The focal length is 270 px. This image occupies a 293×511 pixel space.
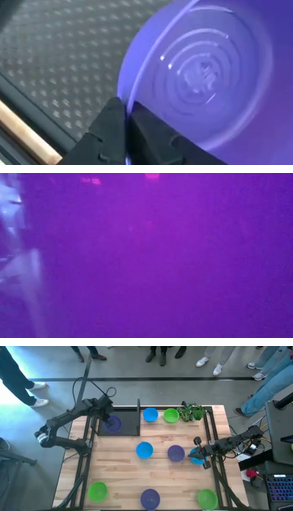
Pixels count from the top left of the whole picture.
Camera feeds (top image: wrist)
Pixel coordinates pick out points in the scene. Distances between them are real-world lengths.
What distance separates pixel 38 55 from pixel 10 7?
57 mm

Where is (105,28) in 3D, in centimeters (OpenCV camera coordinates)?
(-4.0, -5.1, 25.4)

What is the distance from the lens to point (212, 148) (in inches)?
6.41

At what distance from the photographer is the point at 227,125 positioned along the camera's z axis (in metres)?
0.163

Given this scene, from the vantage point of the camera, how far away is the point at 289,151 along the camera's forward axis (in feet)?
0.495

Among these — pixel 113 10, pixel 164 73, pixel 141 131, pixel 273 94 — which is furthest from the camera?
pixel 113 10

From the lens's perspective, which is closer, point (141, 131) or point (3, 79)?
point (141, 131)

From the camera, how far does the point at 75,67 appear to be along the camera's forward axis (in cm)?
26.0

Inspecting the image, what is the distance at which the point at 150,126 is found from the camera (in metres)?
0.083

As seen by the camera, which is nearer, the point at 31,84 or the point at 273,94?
the point at 273,94

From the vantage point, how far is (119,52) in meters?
0.256

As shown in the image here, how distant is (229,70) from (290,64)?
0.101 ft

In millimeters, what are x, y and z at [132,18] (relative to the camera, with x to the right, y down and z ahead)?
(-13, -60, 252)

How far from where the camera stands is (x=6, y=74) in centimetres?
26.2

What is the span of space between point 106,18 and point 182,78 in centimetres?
13.5

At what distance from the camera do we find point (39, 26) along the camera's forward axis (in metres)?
0.255

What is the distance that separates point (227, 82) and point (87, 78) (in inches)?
5.75
